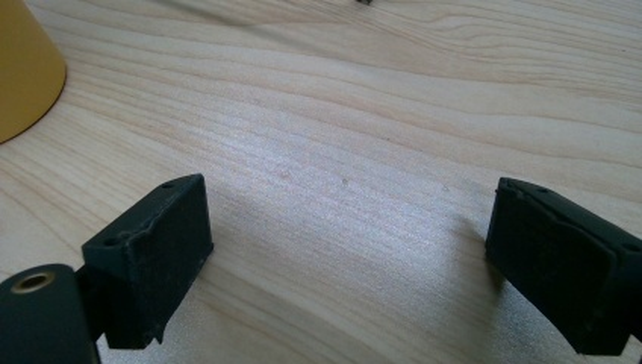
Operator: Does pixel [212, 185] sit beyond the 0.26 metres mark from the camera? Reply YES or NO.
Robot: NO
